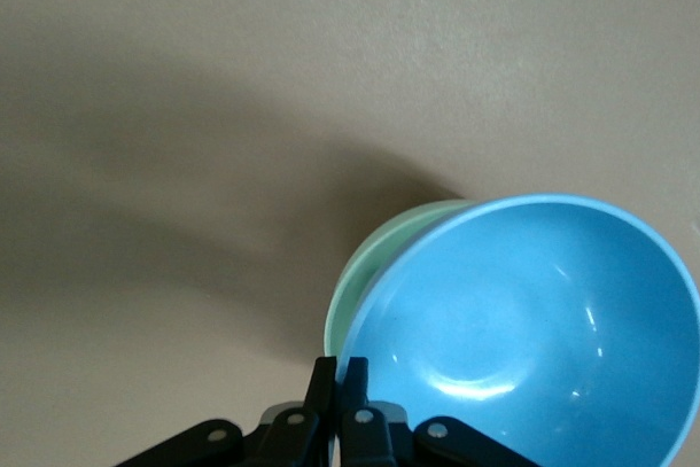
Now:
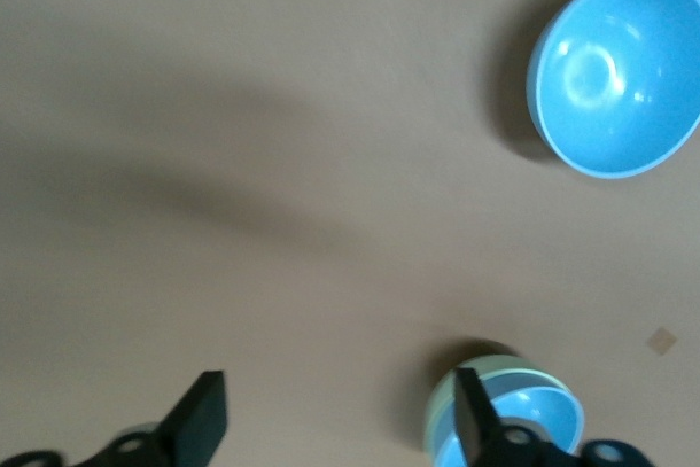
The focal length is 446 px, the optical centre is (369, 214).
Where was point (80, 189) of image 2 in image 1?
out of view
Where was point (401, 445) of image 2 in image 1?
[294, 368]
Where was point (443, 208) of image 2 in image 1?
out of view
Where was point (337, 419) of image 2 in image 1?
[185, 314]
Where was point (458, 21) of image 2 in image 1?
out of view
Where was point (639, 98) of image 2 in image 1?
out of view
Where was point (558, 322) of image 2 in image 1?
[556, 171]
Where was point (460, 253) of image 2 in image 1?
[396, 12]
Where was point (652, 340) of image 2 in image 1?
[699, 218]
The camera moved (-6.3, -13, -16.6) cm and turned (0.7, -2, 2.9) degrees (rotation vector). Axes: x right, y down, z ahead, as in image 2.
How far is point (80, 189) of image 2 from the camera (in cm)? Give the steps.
In image 1: out of view, so can't triangulate
Estimated depth ≈ 32.6 cm
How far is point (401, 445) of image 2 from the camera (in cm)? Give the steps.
In image 1: (294, 368)
Lens distortion: small
Corrected for the turn = (294, 368) rotated by (-0.7, 2, -2.9) degrees = (318, 377)
Disparity in x = 318 − 401 = -83 px
Pixels from centre = 318 − 369 = -51 px
Depth = (focal length × move right − pixels from centre × move ahead) / disparity = (446 × (-6.3) − (-51) × (-16.6)) / (-83) = (-2809.8 − 846.6) / (-83) = -3656.4 / (-83) = 44.1 cm
